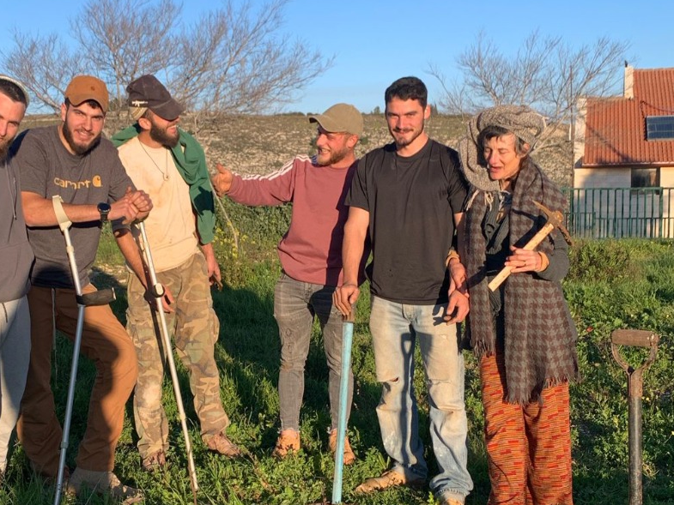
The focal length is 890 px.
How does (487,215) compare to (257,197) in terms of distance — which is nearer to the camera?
(487,215)

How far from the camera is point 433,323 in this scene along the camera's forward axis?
5.00 metres

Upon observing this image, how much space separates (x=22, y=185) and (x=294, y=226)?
1.73 meters

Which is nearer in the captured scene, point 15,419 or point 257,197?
point 15,419

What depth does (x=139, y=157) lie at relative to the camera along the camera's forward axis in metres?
5.47

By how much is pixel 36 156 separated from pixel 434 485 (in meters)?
2.88

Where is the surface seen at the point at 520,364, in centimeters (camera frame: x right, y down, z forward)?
(93, 57, 459)

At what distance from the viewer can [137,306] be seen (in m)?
5.53

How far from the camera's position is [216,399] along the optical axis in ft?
19.0

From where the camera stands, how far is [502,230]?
15.1ft

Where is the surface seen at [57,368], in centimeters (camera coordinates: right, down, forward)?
(-219, 91, 685)

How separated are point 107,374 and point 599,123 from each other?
3173 centimetres

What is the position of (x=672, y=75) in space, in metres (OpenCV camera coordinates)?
(12.88, -6.83, 35.60)

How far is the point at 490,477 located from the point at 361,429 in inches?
60.8

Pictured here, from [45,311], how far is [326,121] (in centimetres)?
200

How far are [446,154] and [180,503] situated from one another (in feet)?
7.92

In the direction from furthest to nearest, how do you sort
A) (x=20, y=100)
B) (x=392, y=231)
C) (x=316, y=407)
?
(x=316, y=407) > (x=392, y=231) > (x=20, y=100)

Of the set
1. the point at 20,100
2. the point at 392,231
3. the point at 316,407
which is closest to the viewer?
the point at 20,100

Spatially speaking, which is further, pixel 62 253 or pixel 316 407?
pixel 316 407

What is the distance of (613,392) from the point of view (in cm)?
711

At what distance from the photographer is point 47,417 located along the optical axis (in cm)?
503

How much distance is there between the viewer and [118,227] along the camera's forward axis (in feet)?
17.1

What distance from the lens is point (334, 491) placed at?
5.00m
